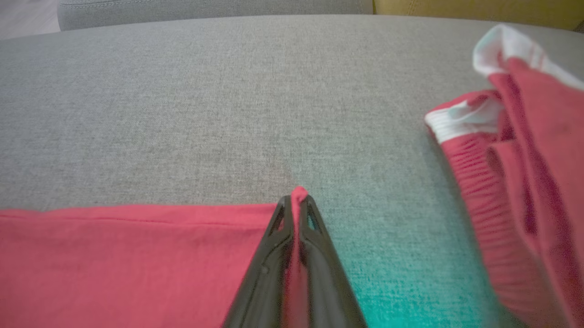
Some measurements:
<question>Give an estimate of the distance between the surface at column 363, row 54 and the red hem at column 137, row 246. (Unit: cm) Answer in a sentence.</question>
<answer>Measured in 3D, the distance from the surface at column 363, row 54 to the red hem at column 137, row 246 is 17.7 centimeters.</answer>
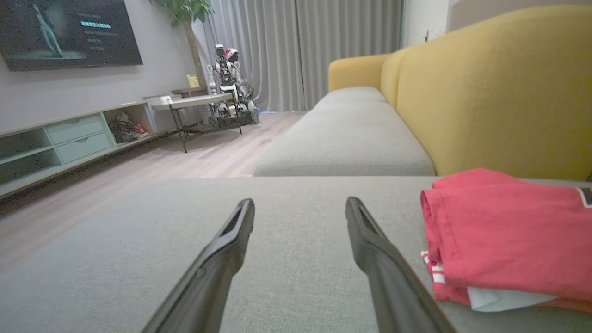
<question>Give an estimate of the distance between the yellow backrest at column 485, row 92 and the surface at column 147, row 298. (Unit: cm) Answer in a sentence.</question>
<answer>Measured in 3D, the distance from the yellow backrest at column 485, row 92 to the surface at column 147, row 298 is 66.8 centimeters.</answer>
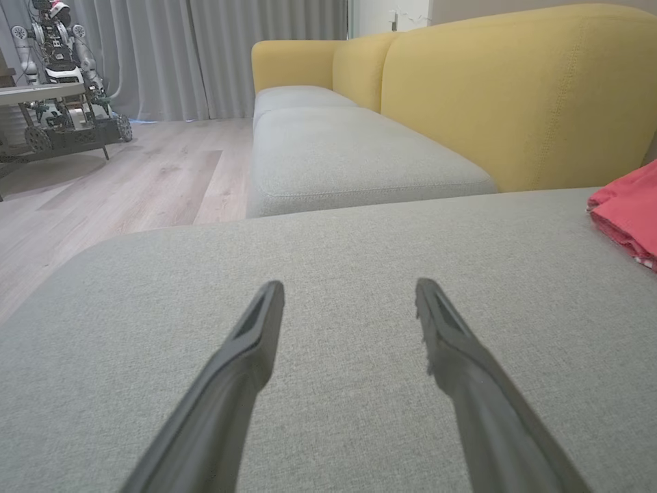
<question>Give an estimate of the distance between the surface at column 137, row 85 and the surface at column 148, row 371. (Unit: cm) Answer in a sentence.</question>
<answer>Measured in 3D, the distance from the surface at column 137, row 85 to the surface at column 148, row 371 is 364.6 centimeters.</answer>
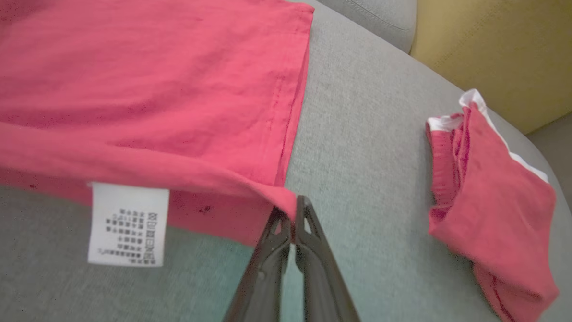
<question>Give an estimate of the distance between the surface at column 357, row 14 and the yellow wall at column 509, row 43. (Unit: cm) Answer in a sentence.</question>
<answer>Measured in 3D, the distance from the surface at column 357, row 14 to the yellow wall at column 509, row 43 is 25.7 centimeters.</answer>
